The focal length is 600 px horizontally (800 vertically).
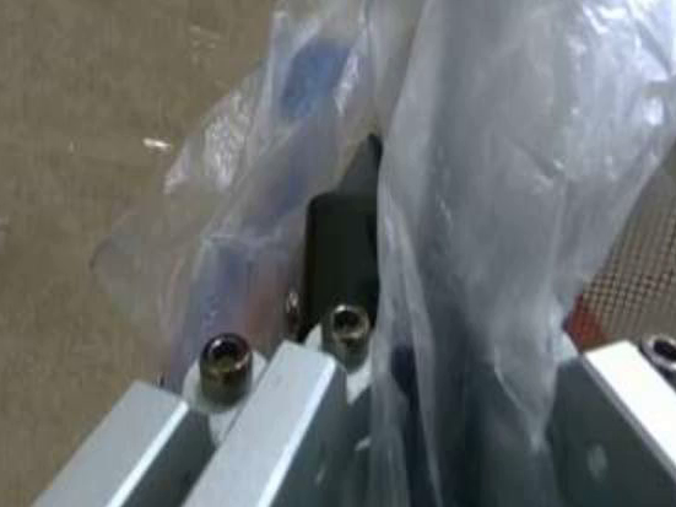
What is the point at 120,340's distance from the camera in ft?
1.790

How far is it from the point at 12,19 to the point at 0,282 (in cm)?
26.4

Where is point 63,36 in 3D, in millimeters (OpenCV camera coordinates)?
(-314, -187, 673)

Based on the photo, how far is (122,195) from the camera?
0.612 metres

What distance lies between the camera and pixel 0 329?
0.500 meters

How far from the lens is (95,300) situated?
0.550m

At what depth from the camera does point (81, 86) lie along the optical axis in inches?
25.75

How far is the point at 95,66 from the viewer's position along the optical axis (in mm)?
674

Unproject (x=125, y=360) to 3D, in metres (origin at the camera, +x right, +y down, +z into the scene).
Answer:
(-0.188, 0.069, 0.540)

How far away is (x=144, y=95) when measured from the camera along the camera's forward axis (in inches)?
27.09

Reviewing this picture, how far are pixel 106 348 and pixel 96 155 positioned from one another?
0.555 ft

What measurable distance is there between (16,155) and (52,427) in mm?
214

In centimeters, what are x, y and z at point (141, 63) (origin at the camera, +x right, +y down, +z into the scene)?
(-23.6, -17.3, 71.2)

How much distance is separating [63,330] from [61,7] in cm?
32.6

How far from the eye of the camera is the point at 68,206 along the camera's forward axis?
0.579m

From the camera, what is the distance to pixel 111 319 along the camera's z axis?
1.800 feet
